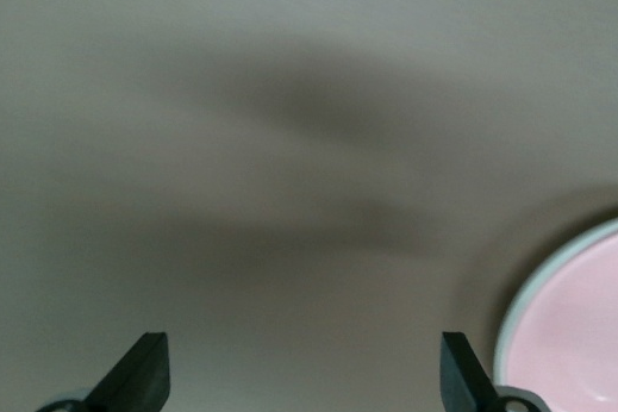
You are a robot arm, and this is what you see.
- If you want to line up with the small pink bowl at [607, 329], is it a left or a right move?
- Right.
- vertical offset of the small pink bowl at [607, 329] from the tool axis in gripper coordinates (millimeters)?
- Down: 53 mm.
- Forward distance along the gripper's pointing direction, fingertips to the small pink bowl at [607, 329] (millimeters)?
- 128 mm.
